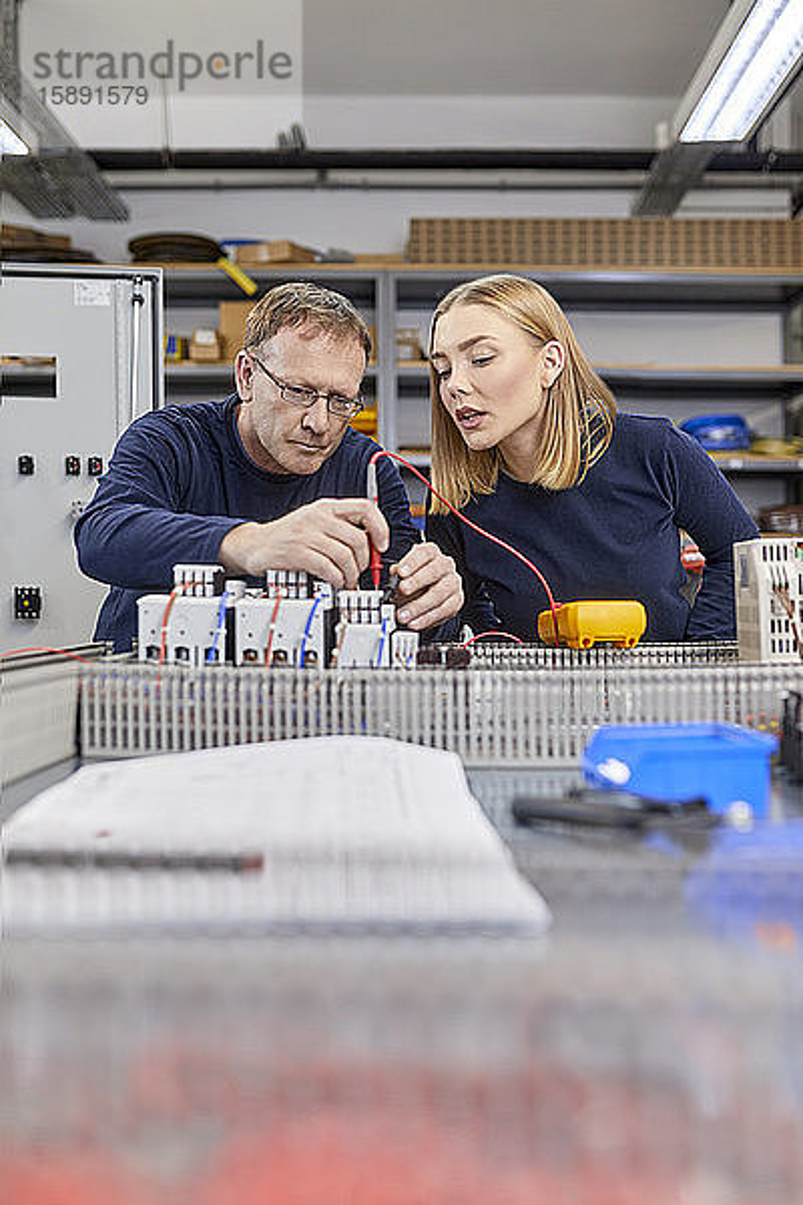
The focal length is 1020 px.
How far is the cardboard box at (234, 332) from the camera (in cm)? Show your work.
Edges: (245, 300), (227, 364)
Physical span ~ 27.9 cm
Span in pixels = sqrt((245 - 227)**2 + (364 - 300)**2) = 66 px
Depth = focal length * physical span / span in pixels = 1020 * 27.9 / 66 = 431.2 cm
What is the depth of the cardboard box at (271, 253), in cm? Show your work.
Edges: (234, 255), (316, 253)
Physical span ~ 34.6 cm
Span in pixels = sqrt((316 - 234)**2 + (255 - 253)**2) = 82 px
Depth = focal length * physical span / span in pixels = 1020 * 34.6 / 82 = 430.4 cm
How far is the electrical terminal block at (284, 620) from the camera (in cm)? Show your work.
Edges: (234, 619), (334, 619)
Physical span ~ 10.3 cm
Span in pixels = 334 - 234 = 100 px
Depth = focal length * physical span / span in pixels = 1020 * 10.3 / 100 = 105.1 cm
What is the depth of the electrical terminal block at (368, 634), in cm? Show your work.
Edges: (364, 590), (364, 669)
Physical span ~ 8.0 cm
Span in pixels = 669 - 590 = 79 px
Depth = focal length * physical span / span in pixels = 1020 * 8.0 / 79 = 103.3 cm
